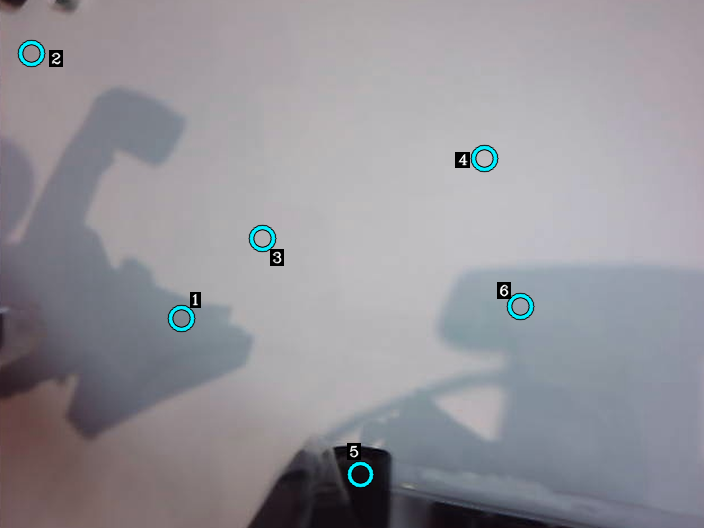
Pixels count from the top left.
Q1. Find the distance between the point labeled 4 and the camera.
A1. 17.8 centimetres

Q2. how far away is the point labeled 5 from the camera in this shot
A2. 11.5 centimetres

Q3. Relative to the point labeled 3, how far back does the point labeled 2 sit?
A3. 8.3 centimetres

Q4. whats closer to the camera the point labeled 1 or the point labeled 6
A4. The point labeled 6

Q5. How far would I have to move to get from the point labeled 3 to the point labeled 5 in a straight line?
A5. 10.6 centimetres

